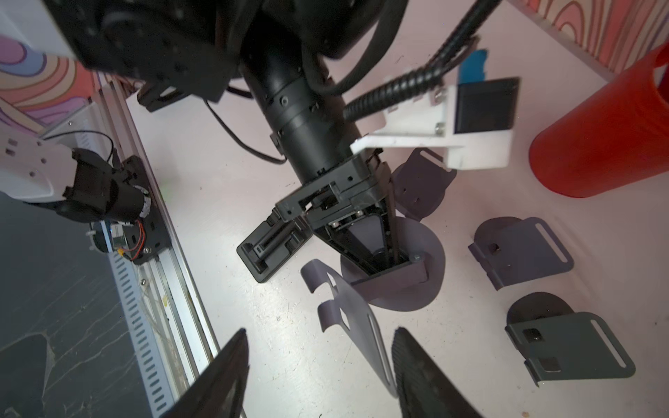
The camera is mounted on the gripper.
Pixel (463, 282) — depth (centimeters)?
About 32.9 centimeters from the camera.

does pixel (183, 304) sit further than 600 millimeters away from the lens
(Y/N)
N

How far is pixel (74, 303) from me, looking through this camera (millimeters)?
It's 418 millimeters away.

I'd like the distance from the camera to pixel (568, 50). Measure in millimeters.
381 millimeters.

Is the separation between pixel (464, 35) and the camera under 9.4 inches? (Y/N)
Y

